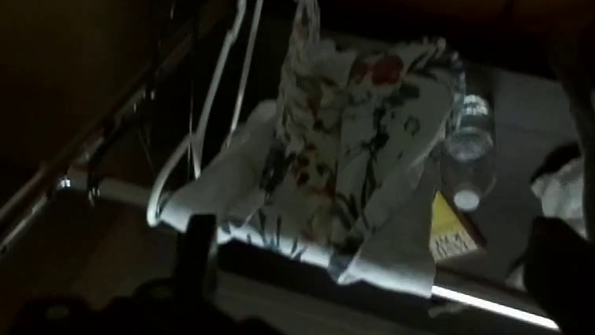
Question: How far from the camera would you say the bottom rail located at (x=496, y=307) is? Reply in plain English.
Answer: The depth of the bottom rail located at (x=496, y=307) is 43.5cm.

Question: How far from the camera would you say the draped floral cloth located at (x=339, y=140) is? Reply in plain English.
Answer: The depth of the draped floral cloth located at (x=339, y=140) is 51.7cm.

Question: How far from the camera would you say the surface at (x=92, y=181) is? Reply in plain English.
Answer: The depth of the surface at (x=92, y=181) is 46.0cm.

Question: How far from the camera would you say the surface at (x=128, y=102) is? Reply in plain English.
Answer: The depth of the surface at (x=128, y=102) is 51.2cm.

